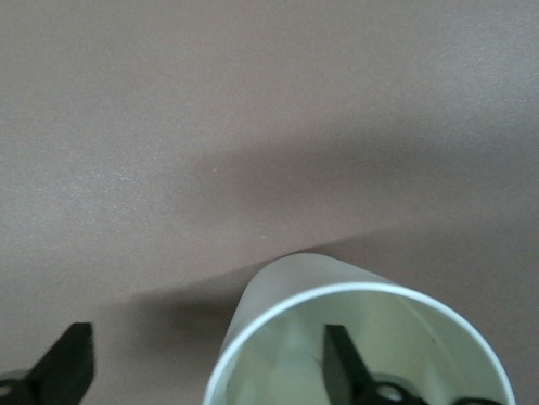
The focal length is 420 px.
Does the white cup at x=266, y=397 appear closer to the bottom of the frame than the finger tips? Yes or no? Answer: Yes.
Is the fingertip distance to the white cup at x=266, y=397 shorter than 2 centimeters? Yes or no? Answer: No.
